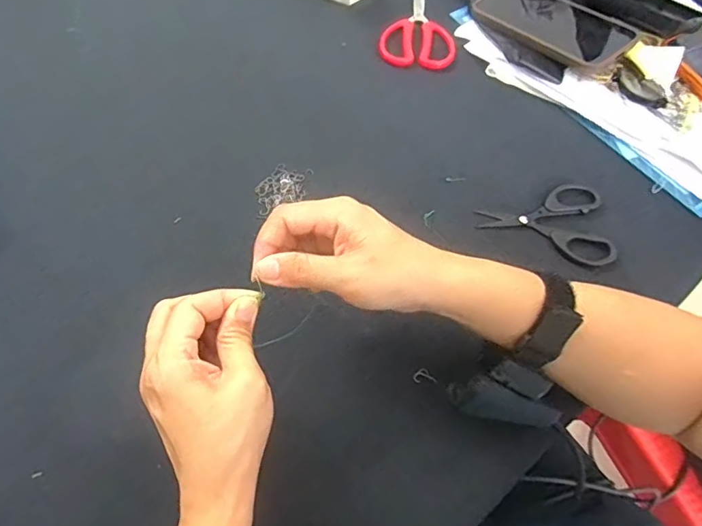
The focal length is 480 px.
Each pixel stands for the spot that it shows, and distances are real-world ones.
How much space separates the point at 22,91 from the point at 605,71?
63.9cm

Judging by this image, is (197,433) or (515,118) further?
(515,118)

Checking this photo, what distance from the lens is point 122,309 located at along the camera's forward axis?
0.42 metres

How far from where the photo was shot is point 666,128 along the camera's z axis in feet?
1.67

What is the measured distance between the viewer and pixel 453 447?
38.9 centimetres

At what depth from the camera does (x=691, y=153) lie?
495mm

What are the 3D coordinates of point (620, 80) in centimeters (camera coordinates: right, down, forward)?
(27.6, -19.4, 52.9)

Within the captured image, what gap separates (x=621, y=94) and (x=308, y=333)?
16.14 inches

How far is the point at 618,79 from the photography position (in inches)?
20.88

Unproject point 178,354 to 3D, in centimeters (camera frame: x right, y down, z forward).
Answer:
(-9.7, 5.0, 26.6)

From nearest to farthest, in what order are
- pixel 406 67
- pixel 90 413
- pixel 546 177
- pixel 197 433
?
pixel 197 433 < pixel 90 413 < pixel 546 177 < pixel 406 67

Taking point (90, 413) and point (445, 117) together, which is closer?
point (90, 413)

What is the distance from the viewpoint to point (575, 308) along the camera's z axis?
338 mm

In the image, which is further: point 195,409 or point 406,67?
point 406,67

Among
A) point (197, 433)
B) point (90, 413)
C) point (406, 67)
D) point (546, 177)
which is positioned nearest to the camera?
point (197, 433)

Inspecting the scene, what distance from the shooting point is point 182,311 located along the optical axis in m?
0.28

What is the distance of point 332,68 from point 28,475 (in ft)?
1.54

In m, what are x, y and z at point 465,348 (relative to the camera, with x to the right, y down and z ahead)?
(0.081, 0.060, 0.387)

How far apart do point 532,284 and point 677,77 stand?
1.164 feet

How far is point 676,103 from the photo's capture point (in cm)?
52.9

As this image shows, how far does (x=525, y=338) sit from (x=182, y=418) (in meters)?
0.22

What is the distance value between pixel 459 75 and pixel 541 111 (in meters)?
0.09

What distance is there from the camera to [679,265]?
1.503 ft
